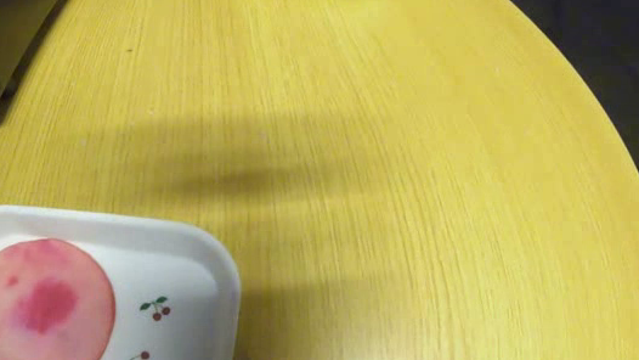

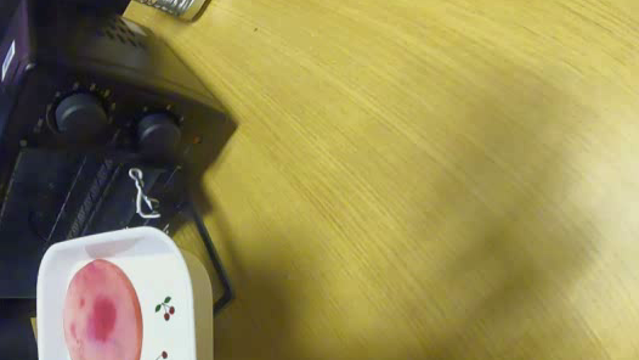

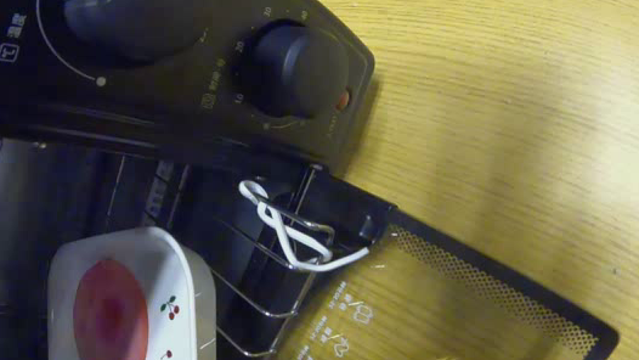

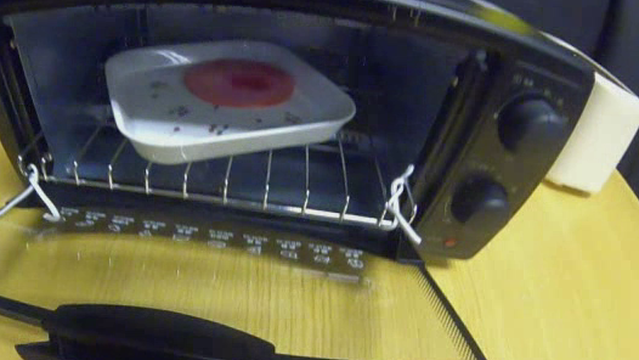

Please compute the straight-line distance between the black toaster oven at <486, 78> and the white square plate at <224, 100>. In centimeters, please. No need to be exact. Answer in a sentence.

The distance from the black toaster oven at <486, 78> to the white square plate at <224, 100> is 17 centimeters.

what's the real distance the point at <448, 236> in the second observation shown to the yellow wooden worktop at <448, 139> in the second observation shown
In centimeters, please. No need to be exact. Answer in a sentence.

The straight-line distance between the point at <448, 236> in the second observation shown and the yellow wooden worktop at <448, 139> in the second observation shown is 7 centimeters.

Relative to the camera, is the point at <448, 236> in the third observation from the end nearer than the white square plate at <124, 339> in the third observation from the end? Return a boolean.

false

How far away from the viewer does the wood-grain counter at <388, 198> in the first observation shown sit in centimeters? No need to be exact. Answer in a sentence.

The wood-grain counter at <388, 198> in the first observation shown lies at roughly 21 centimeters from the camera.

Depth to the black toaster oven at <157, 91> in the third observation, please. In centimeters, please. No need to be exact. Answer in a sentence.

Along the camera's viewing axis, the black toaster oven at <157, 91> in the third observation is 10 centimeters out.

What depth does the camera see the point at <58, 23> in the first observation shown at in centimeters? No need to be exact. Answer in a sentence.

The camera is separated from the point at <58, 23> in the first observation shown by 28 centimeters.

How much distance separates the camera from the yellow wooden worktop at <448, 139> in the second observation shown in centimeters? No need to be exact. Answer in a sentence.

Along the camera's viewing axis, the yellow wooden worktop at <448, 139> in the second observation shown is 25 centimeters out.

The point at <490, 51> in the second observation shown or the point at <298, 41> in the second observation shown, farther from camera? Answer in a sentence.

Between the point at <298, 41> in the second observation shown and the point at <490, 51> in the second observation shown, the one that lies farther from the camera is the point at <298, 41> in the second observation shown.

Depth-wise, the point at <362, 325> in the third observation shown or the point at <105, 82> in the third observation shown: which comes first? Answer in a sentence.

Between the point at <362, 325> in the third observation shown and the point at <105, 82> in the third observation shown, the one closer to the camera is the point at <105, 82> in the third observation shown.

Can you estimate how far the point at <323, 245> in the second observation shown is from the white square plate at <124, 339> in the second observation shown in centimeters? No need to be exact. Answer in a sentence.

The distance from the white square plate at <124, 339> in the second observation shown to the point at <323, 245> in the second observation shown is 16 centimeters.

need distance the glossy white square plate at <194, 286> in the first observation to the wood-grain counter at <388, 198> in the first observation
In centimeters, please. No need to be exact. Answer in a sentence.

The wood-grain counter at <388, 198> in the first observation lies at a distance from the glossy white square plate at <194, 286> in the first observation of about 11 centimeters.

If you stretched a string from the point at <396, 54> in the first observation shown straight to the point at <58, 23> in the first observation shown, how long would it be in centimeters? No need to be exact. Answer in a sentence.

As the crow flies, the point at <396, 54> in the first observation shown to the point at <58, 23> in the first observation shown is 28 centimeters.

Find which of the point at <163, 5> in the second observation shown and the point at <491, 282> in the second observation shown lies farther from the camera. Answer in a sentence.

Of the point at <163, 5> in the second observation shown and the point at <491, 282> in the second observation shown, the one farther from the camera is the point at <163, 5> in the second observation shown.

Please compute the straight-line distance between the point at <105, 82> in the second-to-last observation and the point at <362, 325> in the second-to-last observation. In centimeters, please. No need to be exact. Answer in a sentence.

As the crow flies, the point at <105, 82> in the second-to-last observation to the point at <362, 325> in the second-to-last observation is 18 centimeters.

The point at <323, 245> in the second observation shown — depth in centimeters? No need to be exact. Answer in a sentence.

The point at <323, 245> in the second observation shown sits 29 centimeters from the camera.

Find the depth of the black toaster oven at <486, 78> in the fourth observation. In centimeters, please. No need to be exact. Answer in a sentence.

The camera depth at the black toaster oven at <486, 78> in the fourth observation is 18 centimeters.

